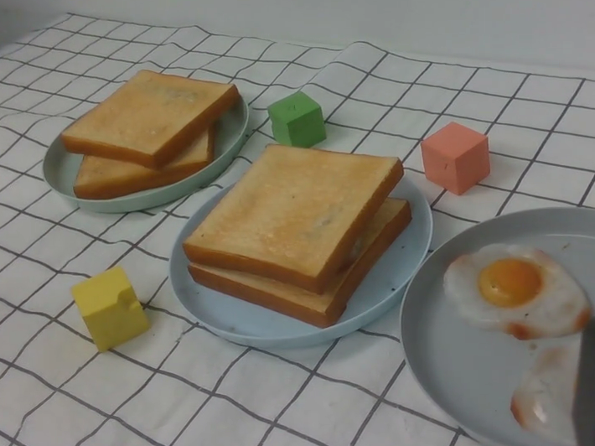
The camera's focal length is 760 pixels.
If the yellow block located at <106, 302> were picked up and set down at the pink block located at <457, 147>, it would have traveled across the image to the right.
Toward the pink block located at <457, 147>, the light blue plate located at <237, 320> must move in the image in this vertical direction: up.
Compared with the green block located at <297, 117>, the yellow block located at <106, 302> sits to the left in the photo.
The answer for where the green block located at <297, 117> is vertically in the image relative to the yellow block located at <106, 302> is up.
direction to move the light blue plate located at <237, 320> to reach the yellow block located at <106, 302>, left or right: left
